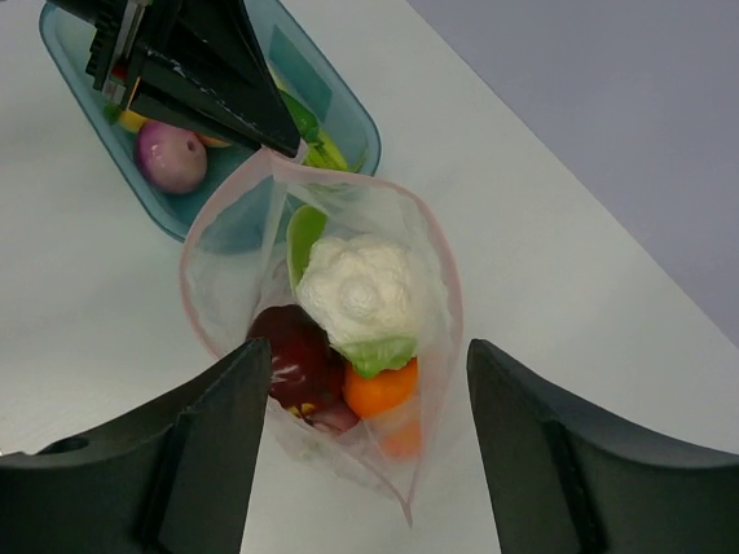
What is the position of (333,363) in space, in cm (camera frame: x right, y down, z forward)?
(-2.8, 6.6, 39.0)

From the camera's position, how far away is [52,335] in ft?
1.536

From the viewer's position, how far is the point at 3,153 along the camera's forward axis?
533 mm

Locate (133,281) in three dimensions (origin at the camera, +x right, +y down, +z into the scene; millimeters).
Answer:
(-235, 5, 504)

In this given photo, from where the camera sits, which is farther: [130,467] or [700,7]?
[700,7]

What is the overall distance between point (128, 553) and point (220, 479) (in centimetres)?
3.6

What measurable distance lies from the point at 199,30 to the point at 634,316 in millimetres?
570

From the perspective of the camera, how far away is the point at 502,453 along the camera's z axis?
111mm

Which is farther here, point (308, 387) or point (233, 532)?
point (308, 387)

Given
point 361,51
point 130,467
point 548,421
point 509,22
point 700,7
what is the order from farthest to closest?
point 361,51 → point 509,22 → point 700,7 → point 548,421 → point 130,467

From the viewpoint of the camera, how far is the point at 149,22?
0.695 feet

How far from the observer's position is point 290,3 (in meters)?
0.713

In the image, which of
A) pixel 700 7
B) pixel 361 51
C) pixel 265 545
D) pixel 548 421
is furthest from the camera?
pixel 361 51

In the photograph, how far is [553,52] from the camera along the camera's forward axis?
2.022 feet

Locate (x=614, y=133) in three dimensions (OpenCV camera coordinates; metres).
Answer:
(0.296, -0.173, 0.608)

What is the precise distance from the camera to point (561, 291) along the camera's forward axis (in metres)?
0.600

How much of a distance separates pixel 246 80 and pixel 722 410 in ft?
2.055

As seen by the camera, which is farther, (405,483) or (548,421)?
(405,483)

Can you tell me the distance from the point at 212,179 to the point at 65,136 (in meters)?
0.167

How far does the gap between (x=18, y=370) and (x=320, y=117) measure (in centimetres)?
39.8

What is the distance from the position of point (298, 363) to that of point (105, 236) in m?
0.283

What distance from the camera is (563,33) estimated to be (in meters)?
0.593

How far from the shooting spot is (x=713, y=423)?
568mm
